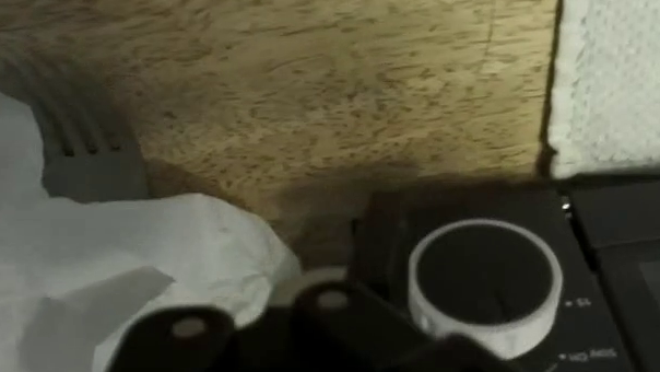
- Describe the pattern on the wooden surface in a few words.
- Brown streaks of wood grain
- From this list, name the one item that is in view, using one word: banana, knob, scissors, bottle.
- Knob
- Point (382, 61) and the knob located at (485, 280): which is further from the camera? Answer in a sentence.
- Between point (382, 61) and the knob located at (485, 280), the one lying at greater depth is point (382, 61).
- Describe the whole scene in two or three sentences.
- A wooden surface holds a dark appliance with a round control, some crumpled white material and a grey fork-like utensil. A white textured item lies in the upper right corner. Dark, blurry gripper parts show along the bottom edge.
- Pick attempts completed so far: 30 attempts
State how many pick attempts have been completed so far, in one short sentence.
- 30 pick attempts have been completed so far.
- What's the range from the camera to point (460, 46)? Tell me briefly.
- Measured from the camera, point (460, 46) is 25.5cm away.
